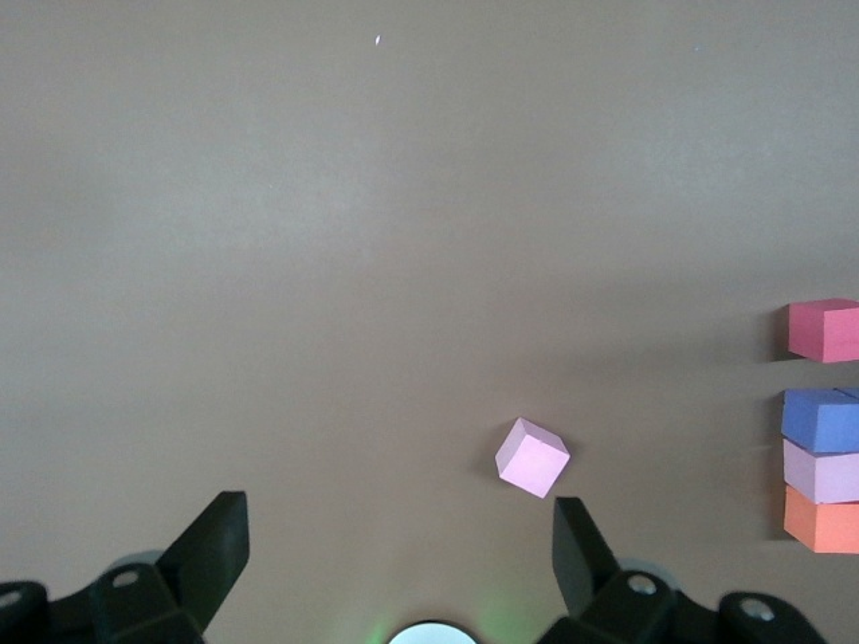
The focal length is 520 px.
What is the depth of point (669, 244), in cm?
62.3
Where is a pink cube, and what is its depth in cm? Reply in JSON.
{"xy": [533, 458], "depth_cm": 60.6}
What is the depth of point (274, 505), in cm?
69.8
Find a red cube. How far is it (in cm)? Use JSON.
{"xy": [824, 330], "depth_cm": 57.0}
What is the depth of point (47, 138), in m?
0.621
